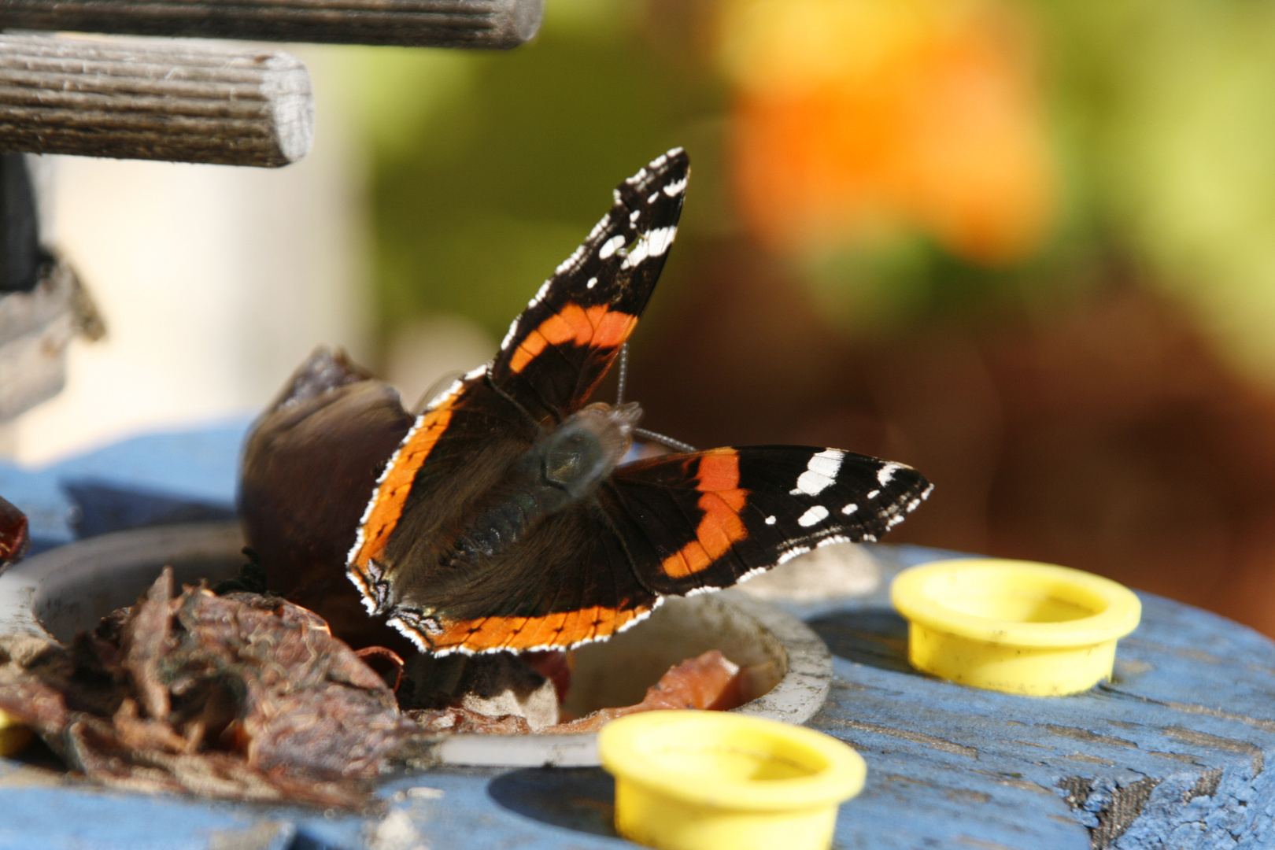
At what distance from the camera does the yellow plastic cap seen at (1013, 625) appear?
A) 17 cm
B) 12 cm
C) 9 cm
A
wondering how long the yellow plastic cap seen at (1013, 625) is
Round it.
2 cm.
